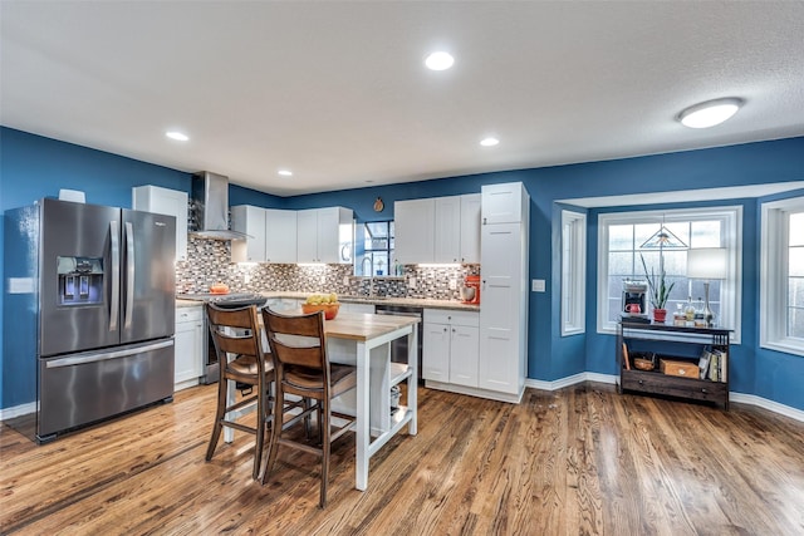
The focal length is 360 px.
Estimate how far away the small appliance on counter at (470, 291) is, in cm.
418.8
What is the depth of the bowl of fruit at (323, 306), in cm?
268.9
